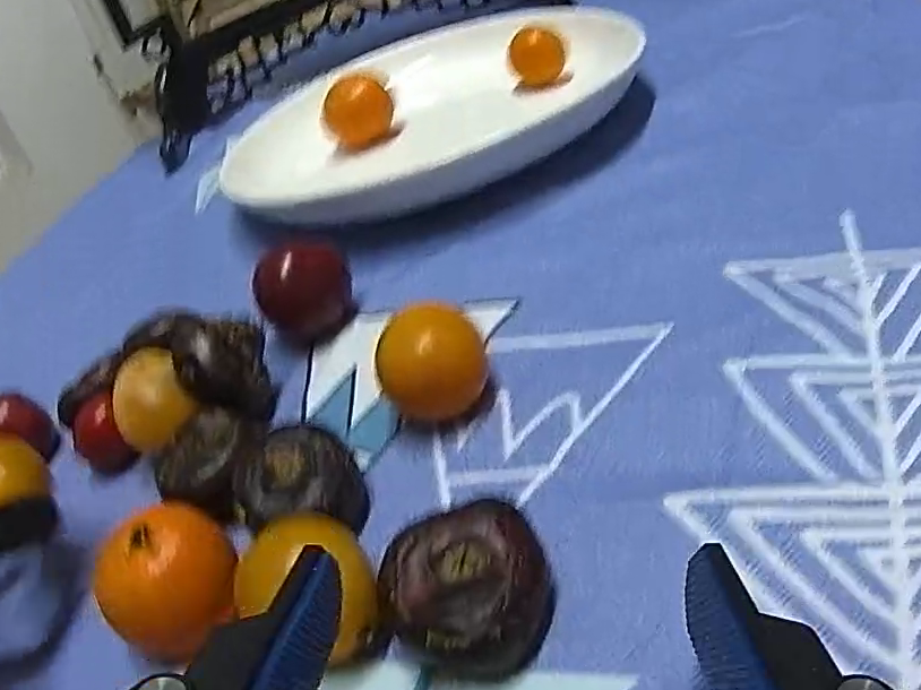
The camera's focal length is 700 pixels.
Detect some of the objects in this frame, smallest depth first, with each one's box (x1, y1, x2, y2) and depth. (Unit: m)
- orange fruit: [234, 512, 380, 666]; 0.156 m
- orange fruit: [93, 502, 236, 663]; 0.160 m
- orange fruit: [375, 302, 489, 423]; 0.205 m
- orange fruit: [111, 347, 199, 454]; 0.226 m
- orange fruit: [321, 72, 394, 150]; 0.380 m
- orange fruit: [507, 26, 566, 87]; 0.387 m
- white oval plate: [221, 6, 646, 224]; 0.393 m

